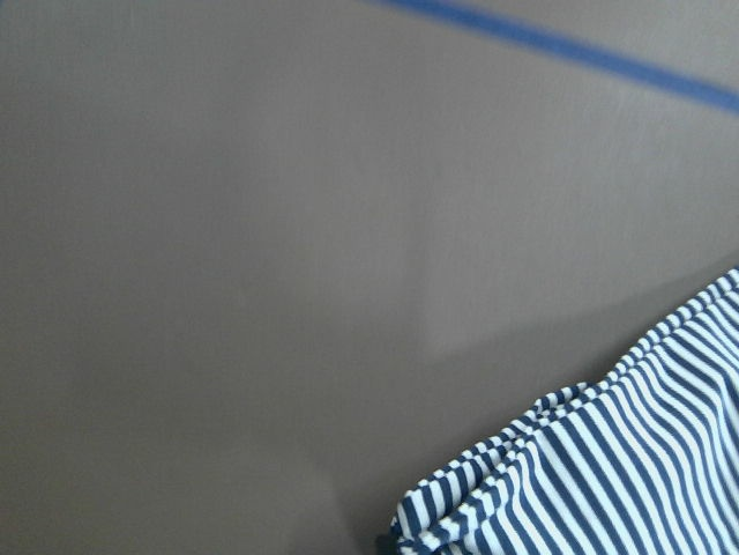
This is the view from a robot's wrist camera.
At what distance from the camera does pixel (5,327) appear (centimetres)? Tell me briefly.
From where the picture was taken, pixel (5,327) is about 21 cm away.
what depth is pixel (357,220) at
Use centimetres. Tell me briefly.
The distance from the camera to pixel (357,220) is 22 cm.
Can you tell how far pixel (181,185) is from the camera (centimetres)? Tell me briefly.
Measured from the camera, pixel (181,185) is 22 cm away.
